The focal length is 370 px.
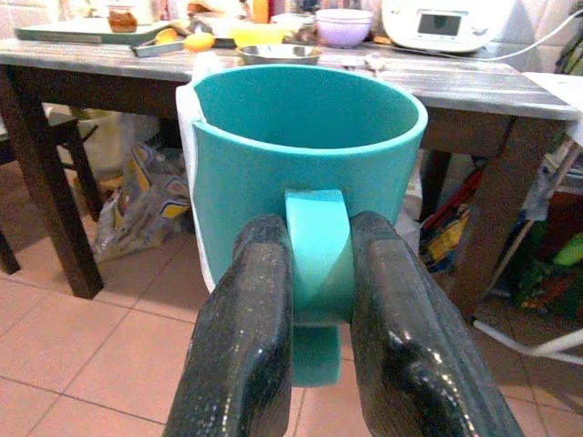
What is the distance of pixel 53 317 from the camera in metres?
1.052

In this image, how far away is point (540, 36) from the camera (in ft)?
3.475

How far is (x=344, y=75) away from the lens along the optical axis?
144 mm

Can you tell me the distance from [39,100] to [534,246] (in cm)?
126.7

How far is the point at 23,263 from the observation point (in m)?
1.238

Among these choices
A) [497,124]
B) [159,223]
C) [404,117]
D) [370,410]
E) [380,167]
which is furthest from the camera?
[159,223]

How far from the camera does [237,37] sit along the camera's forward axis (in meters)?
0.747

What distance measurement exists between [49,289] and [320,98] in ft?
4.214

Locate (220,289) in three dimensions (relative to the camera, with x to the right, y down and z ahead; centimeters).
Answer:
(-1.3, 1.4, 6.6)

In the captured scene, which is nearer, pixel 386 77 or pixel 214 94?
pixel 214 94

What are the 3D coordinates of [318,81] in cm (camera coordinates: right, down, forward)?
(1.1, -5.3, 14.7)

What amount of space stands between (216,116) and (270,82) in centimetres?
2.6

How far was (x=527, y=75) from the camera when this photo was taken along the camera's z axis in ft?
2.284

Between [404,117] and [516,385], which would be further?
[516,385]

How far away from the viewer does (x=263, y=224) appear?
0.086 m

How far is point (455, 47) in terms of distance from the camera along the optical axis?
0.833 m

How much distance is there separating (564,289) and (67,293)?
1.442m

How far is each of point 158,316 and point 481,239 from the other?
0.867 m

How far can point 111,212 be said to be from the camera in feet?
4.249

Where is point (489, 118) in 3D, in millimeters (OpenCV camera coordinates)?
(303, -145, 562)

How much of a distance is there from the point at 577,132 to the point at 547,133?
0.034 metres

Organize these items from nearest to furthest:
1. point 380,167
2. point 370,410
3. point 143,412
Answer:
1. point 370,410
2. point 380,167
3. point 143,412

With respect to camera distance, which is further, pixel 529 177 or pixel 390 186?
pixel 529 177
